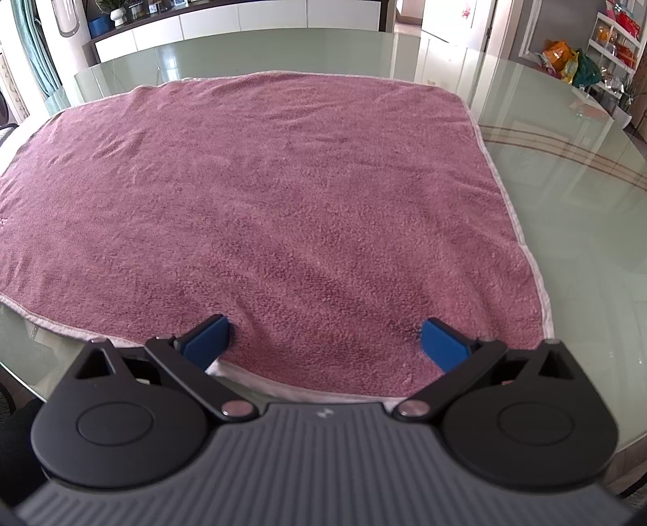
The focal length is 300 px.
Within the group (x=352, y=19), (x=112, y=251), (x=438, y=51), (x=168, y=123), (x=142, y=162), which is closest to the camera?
(x=112, y=251)

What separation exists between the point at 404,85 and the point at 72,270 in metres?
0.39

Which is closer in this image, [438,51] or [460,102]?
[460,102]

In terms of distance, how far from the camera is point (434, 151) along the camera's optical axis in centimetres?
24.4

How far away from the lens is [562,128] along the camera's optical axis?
303 mm

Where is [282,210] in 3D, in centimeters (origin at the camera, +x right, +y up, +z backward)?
(-3.0, 2.7, -20.3)

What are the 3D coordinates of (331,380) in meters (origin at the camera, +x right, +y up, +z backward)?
(0.003, -0.065, -0.141)

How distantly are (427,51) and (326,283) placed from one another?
47.3 centimetres

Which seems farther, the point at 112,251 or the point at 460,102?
the point at 460,102

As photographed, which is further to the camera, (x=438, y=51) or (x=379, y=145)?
(x=438, y=51)

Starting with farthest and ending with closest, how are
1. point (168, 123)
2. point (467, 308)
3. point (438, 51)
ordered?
point (438, 51) > point (168, 123) > point (467, 308)

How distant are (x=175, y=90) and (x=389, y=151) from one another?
0.29m

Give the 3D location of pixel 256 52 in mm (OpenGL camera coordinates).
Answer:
(-111, 314, -394)

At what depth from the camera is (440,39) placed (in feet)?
6.42

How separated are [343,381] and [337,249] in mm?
80

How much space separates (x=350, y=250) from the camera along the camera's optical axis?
18.5 cm

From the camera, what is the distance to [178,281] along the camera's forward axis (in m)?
0.17

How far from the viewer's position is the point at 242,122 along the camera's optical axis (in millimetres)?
267

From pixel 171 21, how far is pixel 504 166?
1913mm

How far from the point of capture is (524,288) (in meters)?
0.17

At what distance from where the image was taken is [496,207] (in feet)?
0.69

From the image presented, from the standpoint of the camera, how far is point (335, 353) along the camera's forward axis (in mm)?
149

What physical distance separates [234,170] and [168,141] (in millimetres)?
99
